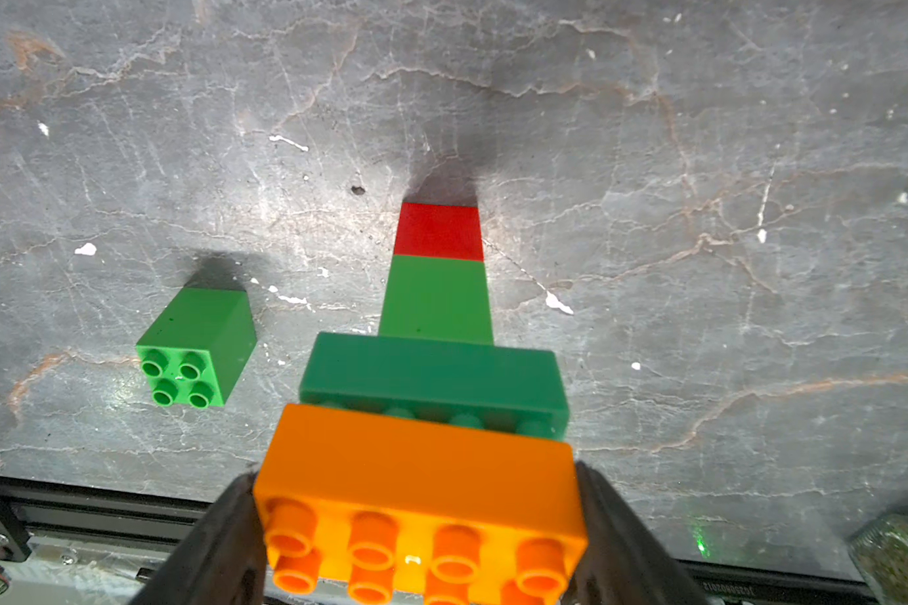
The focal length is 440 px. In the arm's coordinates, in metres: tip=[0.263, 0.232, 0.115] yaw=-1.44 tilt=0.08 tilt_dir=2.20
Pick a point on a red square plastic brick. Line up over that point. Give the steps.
Red square plastic brick: pixel (438, 230)
Spot straight below the gripper: (421, 496)
Gap right in the image ≈ 0.000 m
Gap up in the image ≈ 0.014 m
Image right, in the arm's axes = (cos(yaw), sin(yaw)) = (cos(-1.44), sin(-1.44)) = (0.130, -0.991)
Image up, in the arm's axes = (-sin(yaw), cos(yaw)) = (0.991, 0.130)
Move = gap right × image right + gap up × image up = 0.000 × (0.130, -0.991) + 0.014 × (0.991, 0.130) = (0.014, 0.002) m
New position = tip + move = (0.263, 0.232) + (0.014, 0.002) = (0.277, 0.234) m
Length of the move = √(0.014² + 0.002²) = 0.014 m
Lined up before moving (within 0.02 m)? 0.014 < 0.02, so yes
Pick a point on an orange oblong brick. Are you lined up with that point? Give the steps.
Orange oblong brick: pixel (451, 481)
Spot straight below the gripper: (421, 496)
Gap right in the image ≈ 0.006 m
Gap up in the image ≈ 0.010 m
Image right, in the arm's axes = (cos(yaw), sin(yaw)) = (cos(-1.44), sin(-1.44)) = (0.130, -0.991)
Image up, in the arm's axes = (-sin(yaw), cos(yaw)) = (0.991, 0.130)
Move = gap right × image right + gap up × image up = 0.006 × (0.130, -0.991) + 0.010 × (0.991, 0.130) = (0.011, -0.005) m
New position = tip + move = (0.263, 0.232) + (0.011, -0.005) = (0.274, 0.227) m
Length of the move = √(0.011² + (-0.005)²) = 0.012 m
Lined up (within 0.02 m)? 0.012 < 0.02, so yes
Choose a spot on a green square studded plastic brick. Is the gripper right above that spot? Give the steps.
Green square studded plastic brick: pixel (197, 345)
Spot straight below the gripper: (421, 496)
Gap right in the image ≈ -0.098 m
Gap up in the image ≈ -0.031 m, ignoring height (the point only appears above the landing spot because of the viewpoint)
Image right, in the arm's axes = (cos(yaw), sin(yaw)) = (cos(-1.44), sin(-1.44)) = (0.130, -0.991)
Image up, in the arm's axes = (-sin(yaw), cos(yaw)) = (0.991, 0.130)
Move = gap right × image right + gap up × image up = -0.098 × (0.130, -0.991) + (-0.031) × (0.991, 0.130) = (-0.043, 0.093) m
New position = tip + move = (0.263, 0.232) + (-0.043, 0.093) = (0.220, 0.325) m
Length of the move = √((-0.043)² + 0.093²) = 0.102 m
Lined up (within 0.02 m)? 0.102 ≥ 0.02, so no
